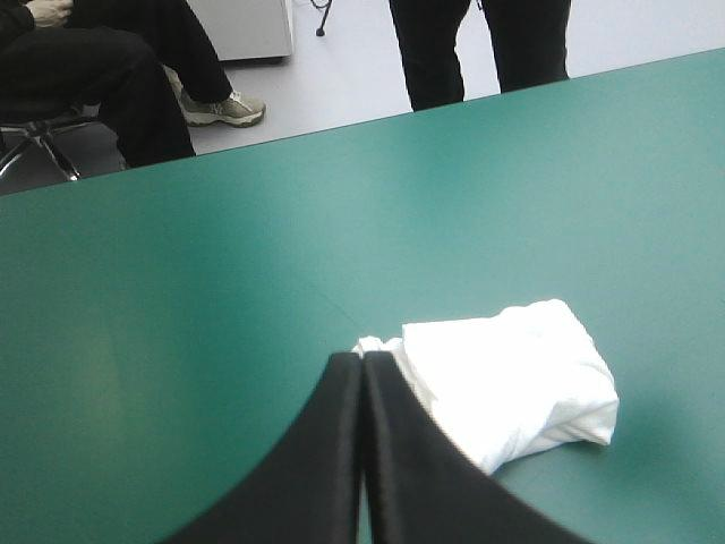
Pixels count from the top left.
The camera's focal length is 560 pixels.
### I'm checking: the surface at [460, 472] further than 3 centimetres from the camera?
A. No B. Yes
B. Yes

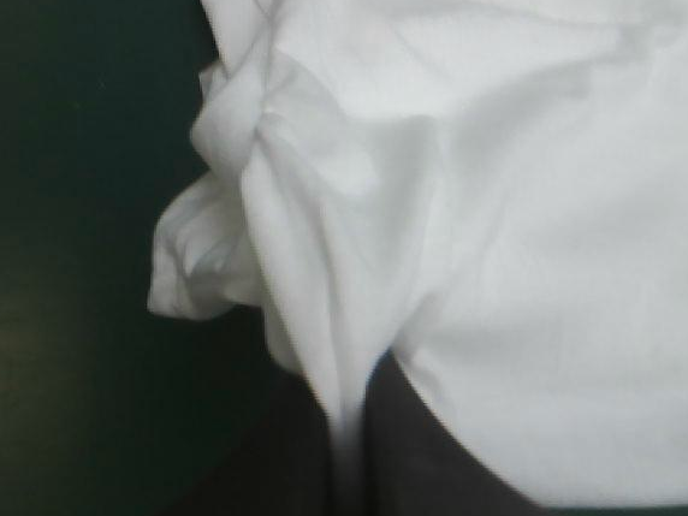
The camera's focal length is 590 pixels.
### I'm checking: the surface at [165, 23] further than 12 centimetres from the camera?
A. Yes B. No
A. Yes

